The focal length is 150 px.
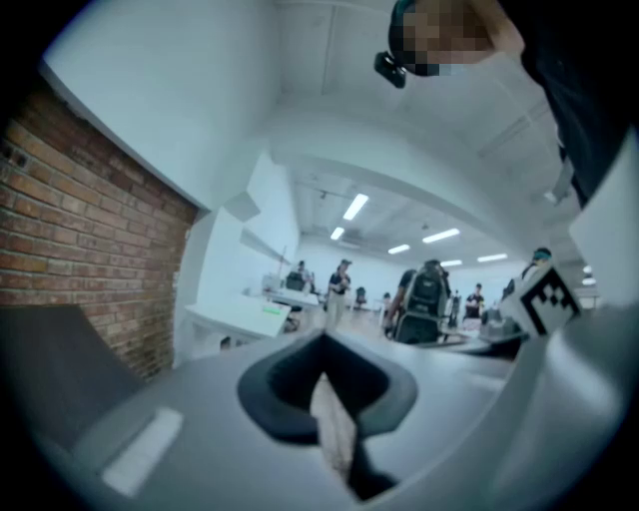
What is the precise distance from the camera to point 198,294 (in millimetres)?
820

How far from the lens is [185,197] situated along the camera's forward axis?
0.687 m

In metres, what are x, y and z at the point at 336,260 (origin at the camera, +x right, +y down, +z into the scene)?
(0.546, 0.174, 5.088)

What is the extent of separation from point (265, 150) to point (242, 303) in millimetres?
1266

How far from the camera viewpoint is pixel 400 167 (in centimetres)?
120.6

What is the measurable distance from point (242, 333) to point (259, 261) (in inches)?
76.13

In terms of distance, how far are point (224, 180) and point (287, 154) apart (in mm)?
581

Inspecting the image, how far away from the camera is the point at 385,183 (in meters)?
1.281

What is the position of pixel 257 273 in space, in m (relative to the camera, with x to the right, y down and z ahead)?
(-1.100, 0.312, 2.466)

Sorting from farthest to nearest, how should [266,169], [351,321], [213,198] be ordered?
1. [351,321]
2. [266,169]
3. [213,198]

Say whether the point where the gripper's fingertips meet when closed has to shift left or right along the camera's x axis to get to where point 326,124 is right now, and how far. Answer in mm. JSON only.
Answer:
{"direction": "right", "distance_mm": 50}

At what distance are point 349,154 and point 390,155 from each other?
1.410 ft

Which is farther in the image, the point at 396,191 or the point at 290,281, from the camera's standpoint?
the point at 290,281

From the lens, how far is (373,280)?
4.981 metres

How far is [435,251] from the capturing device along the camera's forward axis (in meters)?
4.695

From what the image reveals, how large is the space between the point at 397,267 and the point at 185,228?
5669 millimetres

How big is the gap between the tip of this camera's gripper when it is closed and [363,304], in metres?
5.250

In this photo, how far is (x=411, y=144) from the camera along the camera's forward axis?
1.278 metres

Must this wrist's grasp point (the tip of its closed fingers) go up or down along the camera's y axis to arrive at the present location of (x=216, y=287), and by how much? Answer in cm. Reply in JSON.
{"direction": "down", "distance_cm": 19.7}

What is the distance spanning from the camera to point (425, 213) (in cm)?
307.1

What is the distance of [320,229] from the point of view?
5208 mm

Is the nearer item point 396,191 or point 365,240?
point 396,191

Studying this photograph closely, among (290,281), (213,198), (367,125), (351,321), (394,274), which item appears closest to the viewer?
(213,198)

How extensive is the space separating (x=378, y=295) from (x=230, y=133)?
17.690 ft

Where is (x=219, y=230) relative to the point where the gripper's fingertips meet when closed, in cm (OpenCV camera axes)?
(-73.6, -23.9, 83.9)

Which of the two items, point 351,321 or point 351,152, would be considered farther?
point 351,321

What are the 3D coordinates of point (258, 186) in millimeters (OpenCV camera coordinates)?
(-499, -556, 1081)
